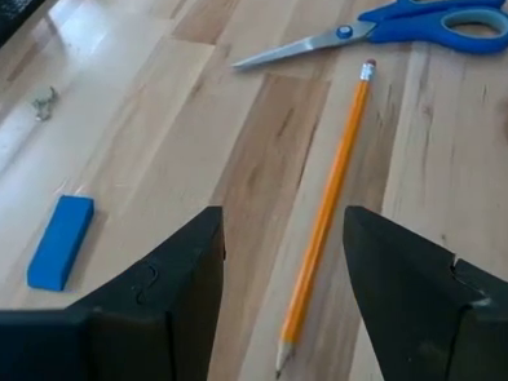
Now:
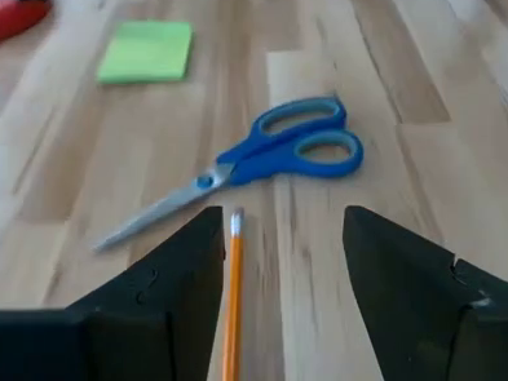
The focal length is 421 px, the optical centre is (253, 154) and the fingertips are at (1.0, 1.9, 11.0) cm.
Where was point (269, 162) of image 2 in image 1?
[412, 26]
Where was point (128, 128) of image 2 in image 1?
out of view
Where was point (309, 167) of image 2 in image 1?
[452, 38]
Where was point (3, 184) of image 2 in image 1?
[163, 10]
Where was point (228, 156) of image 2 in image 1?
[371, 15]
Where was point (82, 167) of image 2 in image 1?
[232, 5]
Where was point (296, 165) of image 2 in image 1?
[439, 35]
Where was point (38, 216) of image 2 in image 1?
[189, 37]
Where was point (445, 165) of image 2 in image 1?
out of view
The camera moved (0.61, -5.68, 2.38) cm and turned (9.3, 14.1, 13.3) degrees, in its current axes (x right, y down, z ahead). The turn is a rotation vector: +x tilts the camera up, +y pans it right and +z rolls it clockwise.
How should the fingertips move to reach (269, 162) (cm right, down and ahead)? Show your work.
Same point in image 1: (412, 26)
Lens distortion: small
With the camera's turn undone = (412, 26) rotated by (-9.3, -14.1, -13.3) degrees = (276, 83)
Disparity in y = 83 - 162 = -79 px
Pixels from centre = 83 - 154 = -71 px
Depth = (focal length × move down - pixels from centre × move ahead) / disparity = (421 × (-5.68) - (-71) × 2.38) / (-79) = (-2391.28 - (-168.98)) / (-79) = -2222.3 / (-79) = 28.1 cm
Right of the camera = (x - centre x) × depth / focal length = (269 - 253) × 28.1 / 421 = 1.1 cm
Down from the camera = (y - centre y) × depth / focal length = (162 - 154) × 28.1 / 421 = 0.5 cm
From the fingertips = (right, down, depth) - fingertips = (1.1, 0.5, 28.1) - (1.0, 1.9, 11.0) = (0.1, -1.4, 17.1) cm
Would the fingertips close on that exact spot? no
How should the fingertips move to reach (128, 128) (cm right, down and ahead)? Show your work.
Same point in image 1: out of view, so can't triangulate
Depth by eye ≈ 32.4 cm
Right of the camera = (x - centre x) × depth / focal length = (128 - 253) × 32.4 / 421 = -9.6 cm
Down from the camera = (y - centre y) × depth / focal length = (128 - 154) × 32.4 / 421 = -2.0 cm
From the fingertips = (right, down, depth) - fingertips = (-9.6, -2.0, 32.4) - (1.0, 1.9, 11.0) = (-10.6, -3.9, 21.4) cm
Would the fingertips close on that exact spot? no
